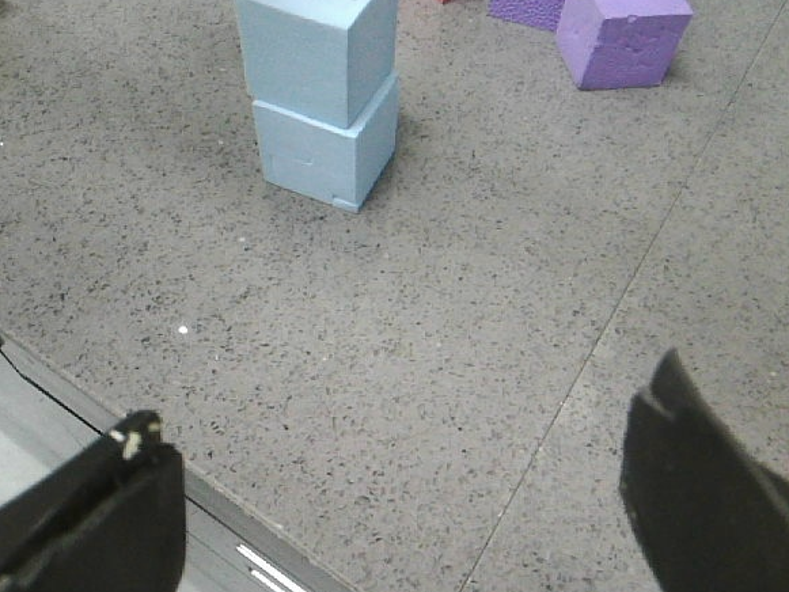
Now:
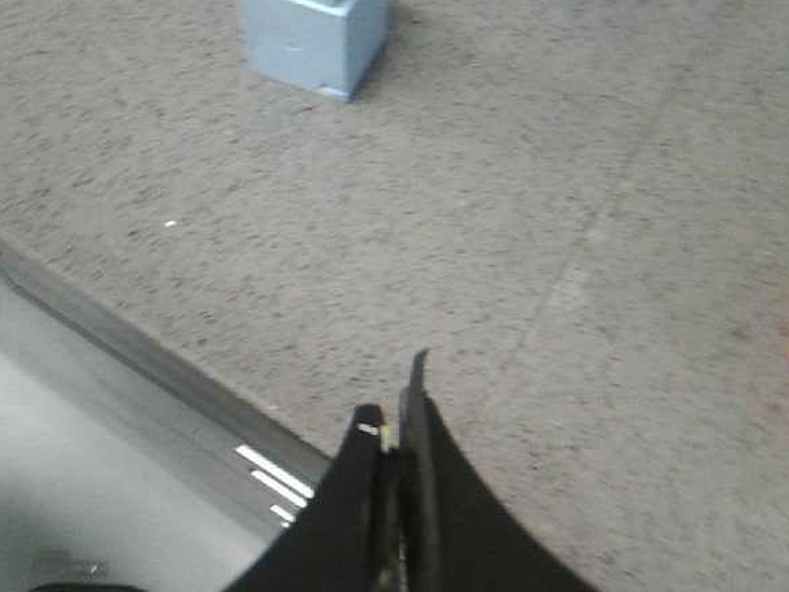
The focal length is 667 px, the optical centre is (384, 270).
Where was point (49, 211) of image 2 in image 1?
[64, 316]
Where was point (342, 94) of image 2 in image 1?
[353, 205]
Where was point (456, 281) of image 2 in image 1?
[465, 396]
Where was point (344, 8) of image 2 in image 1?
[355, 130]
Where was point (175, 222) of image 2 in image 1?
[188, 328]
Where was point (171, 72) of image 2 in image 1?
[189, 180]
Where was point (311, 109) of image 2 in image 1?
[322, 218]
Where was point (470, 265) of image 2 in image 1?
[479, 379]
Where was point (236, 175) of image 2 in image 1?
[249, 283]
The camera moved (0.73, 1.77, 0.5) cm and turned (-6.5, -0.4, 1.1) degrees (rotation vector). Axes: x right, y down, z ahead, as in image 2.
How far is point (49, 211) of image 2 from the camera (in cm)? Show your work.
Same point in image 1: (64, 316)
Lens distortion: small
With the camera's turn undone = (64, 316) rotated by (6.5, 0.4, -1.1) degrees = (71, 246)
Disparity in y = 246 - 211 = 35 px
Pixels from centre = 246 - 270 = -24 px
Depth = (focal length * move down - pixels from centre * move ahead) / disparity = (667 * 1.77 - (-24) * 0.5) / 35 = (1180.59 - (-12)) / 35 = 1192.59 / 35 = 34.1 cm
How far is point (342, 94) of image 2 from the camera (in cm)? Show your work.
Same point in image 1: (353, 205)
Lens distortion: small
With the camera's turn undone = (353, 205) rotated by (6.5, 0.4, -1.1) degrees = (355, 128)
Disparity in y = 128 - 94 = 34 px
Pixels from centre = 128 - 270 = -142 px
Depth = (focal length * move down - pixels from centre * move ahead) / disparity = (667 * 1.77 - (-142) * 0.5) / 34 = (1180.59 - (-71)) / 34 = 1251.59 / 34 = 36.8 cm
